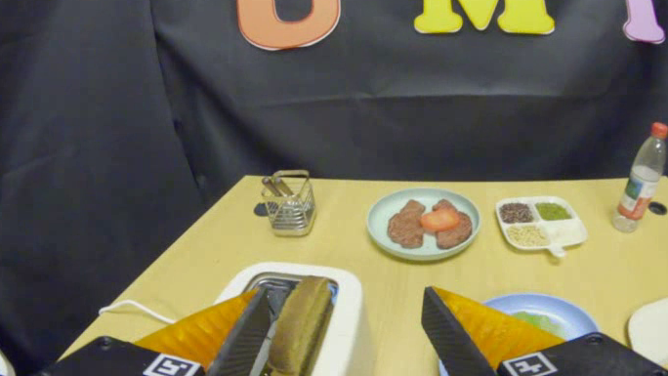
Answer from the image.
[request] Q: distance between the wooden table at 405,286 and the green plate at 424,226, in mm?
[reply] 147 mm or so.
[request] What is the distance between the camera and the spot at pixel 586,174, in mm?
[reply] 695 mm from the camera.
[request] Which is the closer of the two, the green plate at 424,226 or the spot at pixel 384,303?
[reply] The spot at pixel 384,303 is in front.
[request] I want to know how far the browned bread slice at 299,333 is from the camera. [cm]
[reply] Somewhere near 16.8 cm.
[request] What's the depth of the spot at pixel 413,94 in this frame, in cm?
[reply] The camera is 72.0 cm from the spot at pixel 413,94.
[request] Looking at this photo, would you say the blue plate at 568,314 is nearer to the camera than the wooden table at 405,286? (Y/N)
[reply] Y
